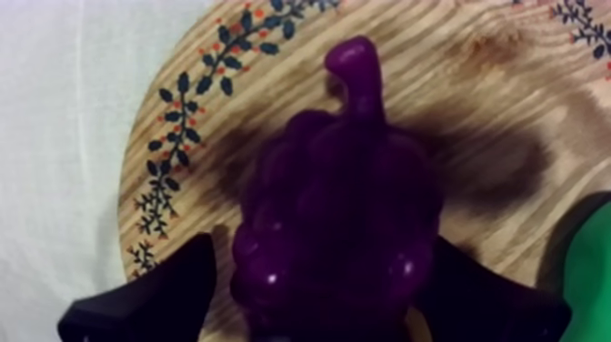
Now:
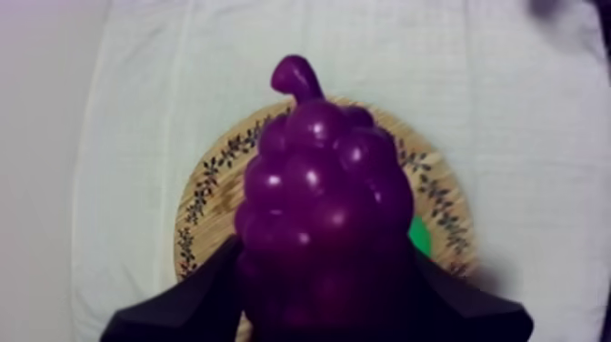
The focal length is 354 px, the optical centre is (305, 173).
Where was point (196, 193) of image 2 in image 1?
[153, 165]
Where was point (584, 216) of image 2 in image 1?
out of view
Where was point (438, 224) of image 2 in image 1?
out of view
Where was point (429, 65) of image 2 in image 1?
out of view
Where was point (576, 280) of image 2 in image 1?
out of view
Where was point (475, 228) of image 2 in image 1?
out of view
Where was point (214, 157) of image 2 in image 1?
[184, 74]
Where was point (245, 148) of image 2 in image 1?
[267, 42]
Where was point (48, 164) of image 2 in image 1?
out of view
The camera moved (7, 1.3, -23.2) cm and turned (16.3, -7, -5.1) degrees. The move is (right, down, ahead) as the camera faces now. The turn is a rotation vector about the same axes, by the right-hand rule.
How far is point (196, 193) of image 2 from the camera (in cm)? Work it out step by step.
In image 1: (153, 165)
Lens distortion: too large to triangulate
Depth ≈ 39.1 cm
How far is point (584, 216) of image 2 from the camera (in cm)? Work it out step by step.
In image 1: out of view, so can't triangulate
Depth ≈ 26.1 cm
